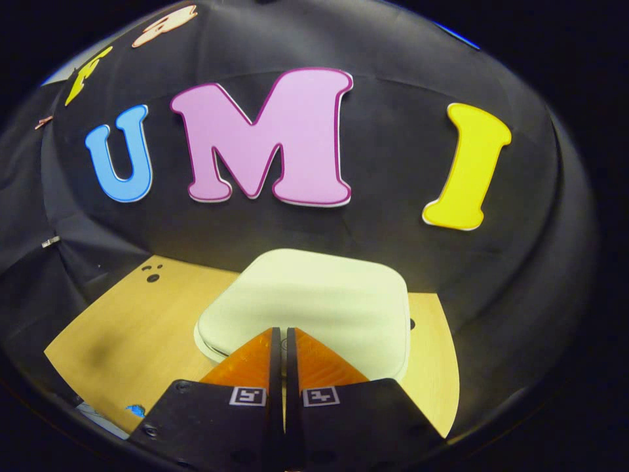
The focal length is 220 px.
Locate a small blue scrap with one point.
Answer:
(135, 410)

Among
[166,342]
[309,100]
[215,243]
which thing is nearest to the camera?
[309,100]

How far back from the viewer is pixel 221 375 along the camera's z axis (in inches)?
2.93

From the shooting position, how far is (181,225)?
499 millimetres

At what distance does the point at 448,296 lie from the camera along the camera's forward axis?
1.745 ft

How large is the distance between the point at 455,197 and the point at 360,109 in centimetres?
25.1

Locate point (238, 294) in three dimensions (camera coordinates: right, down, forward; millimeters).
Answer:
(-80, 70, 206)

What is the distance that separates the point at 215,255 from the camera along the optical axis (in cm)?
58.3

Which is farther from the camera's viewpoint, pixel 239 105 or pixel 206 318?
pixel 239 105

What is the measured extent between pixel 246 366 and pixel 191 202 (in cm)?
46.7

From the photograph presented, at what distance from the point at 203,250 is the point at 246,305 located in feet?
1.537

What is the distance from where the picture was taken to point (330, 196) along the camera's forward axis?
383 millimetres

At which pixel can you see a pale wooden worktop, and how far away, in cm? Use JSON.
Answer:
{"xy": [138, 341], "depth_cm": 32.5}

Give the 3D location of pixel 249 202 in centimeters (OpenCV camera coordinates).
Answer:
(-13.2, -8.0, 41.7)

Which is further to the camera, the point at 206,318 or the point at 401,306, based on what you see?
the point at 401,306

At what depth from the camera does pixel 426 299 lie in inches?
21.62

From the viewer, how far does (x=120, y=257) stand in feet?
2.028

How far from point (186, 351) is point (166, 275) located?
1.216ft

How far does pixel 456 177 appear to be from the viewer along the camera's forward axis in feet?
1.021
